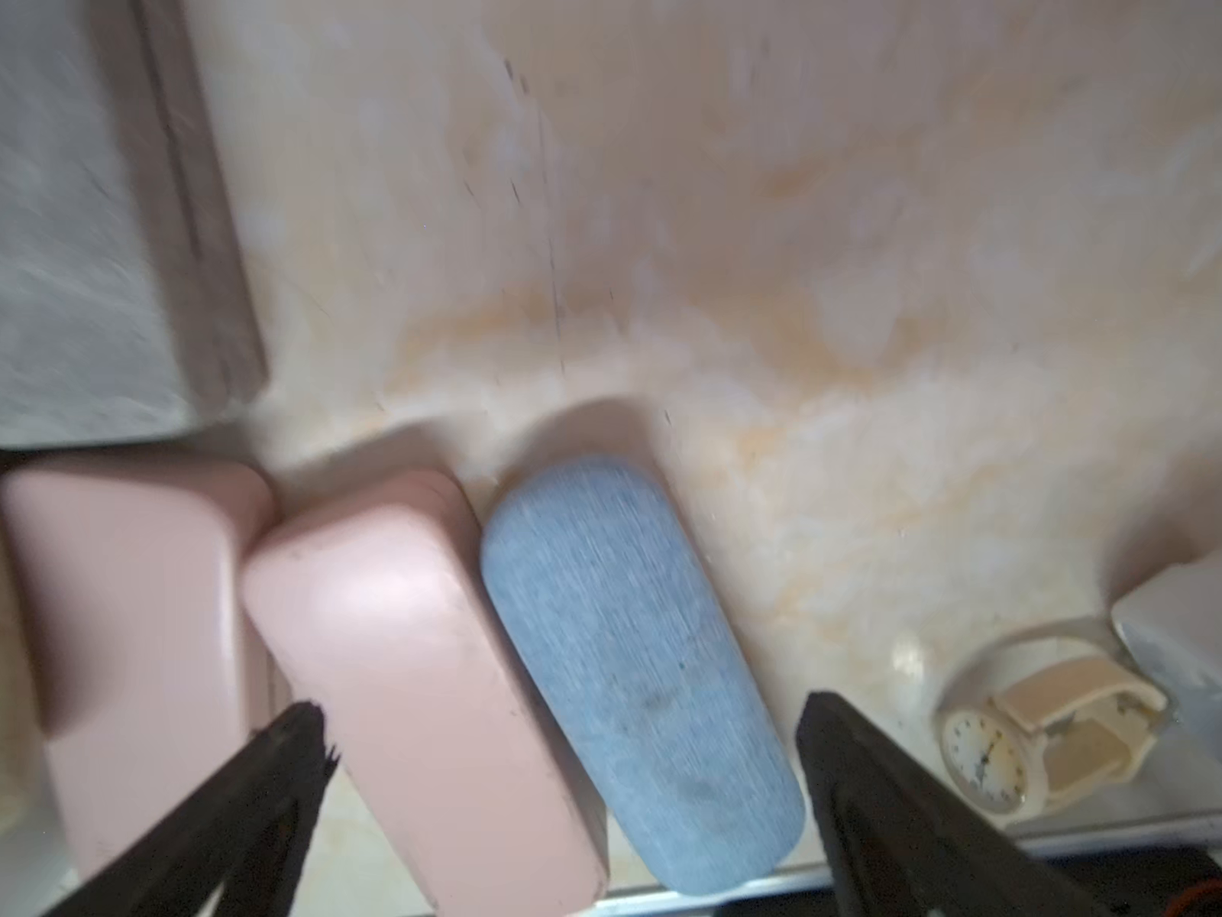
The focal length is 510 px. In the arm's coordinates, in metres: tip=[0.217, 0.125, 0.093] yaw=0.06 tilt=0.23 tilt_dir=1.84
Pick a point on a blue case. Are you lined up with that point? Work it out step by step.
Blue case: at (592, 571)
Spot straight below the gripper: (570, 590)
Error right in the image ≈ 0.006 m
Error up in the image ≈ 0.006 m
Image right, in the arm's axes = (cos(yaw), sin(yaw)) = (cos(0.06), sin(0.06)) = (0.998, 0.060)
Image up, in the arm's axes = (-sin(yaw), cos(yaw)) = (-0.060, 0.998)
Move = error right · image right + error up · image up = 0.006 · (0.998, 0.060) + 0.006 · (-0.060, 0.998) = (0.006, 0.006) m
New position = tip + move = (0.217, 0.125) + (0.006, 0.006) = (0.223, 0.131) m
Length of the move = √(0.006² + 0.006²) = 0.008 m
Lined up (within 0.02 m)? 0.008 < 0.02, so yes
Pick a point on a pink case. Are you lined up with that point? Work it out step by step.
Pink case: at (363, 587)
Spot straight below the gripper: (570, 590)
Error right in the image ≈ -0.062 m
Error up in the image ≈ -0.001 m
Image right, in the arm's axes = (cos(yaw), sin(yaw)) = (cos(0.06), sin(0.06)) = (0.998, 0.060)
Image up, in the arm's axes = (-sin(yaw), cos(yaw)) = (-0.060, 0.998)
Move = error right · image right + error up · image up = -0.062 · (0.998, 0.060) + (-0.001) · (-0.060, 0.998) = (-0.062, -0.005) m
New position = tip + move = (0.217, 0.125) + (-0.062, -0.005) = (0.155, 0.120) m
Length of the move = √((-0.062)² + (-0.005)²) = 0.062 m
Lined up (within 0.02 m)? 0.062 ≥ 0.02, so no
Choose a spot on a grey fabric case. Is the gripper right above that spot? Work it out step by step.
Grey fabric case: at (22, 119)
Spot straight below the gripper: (570, 590)
Error right in the image ≈ -0.130 m
Error up in the image ≈ 0.113 m
Image right, in the arm's axes = (cos(yaw), sin(yaw)) = (cos(0.06), sin(0.06)) = (0.998, 0.060)
Image up, in the arm's axes = (-sin(yaw), cos(yaw)) = (-0.060, 0.998)
Move = error right · image right + error up · image up = -0.130 · (0.998, 0.060) + 0.113 · (-0.060, 0.998) = (-0.137, 0.105) m
New position = tip + move = (0.217, 0.125) + (-0.137, 0.105) = (0.080, 0.230) m
Length of the move = √((-0.137)² + 0.105²) = 0.173 m
Lined up (within 0.02 m)? 0.173 ≥ 0.02, so no
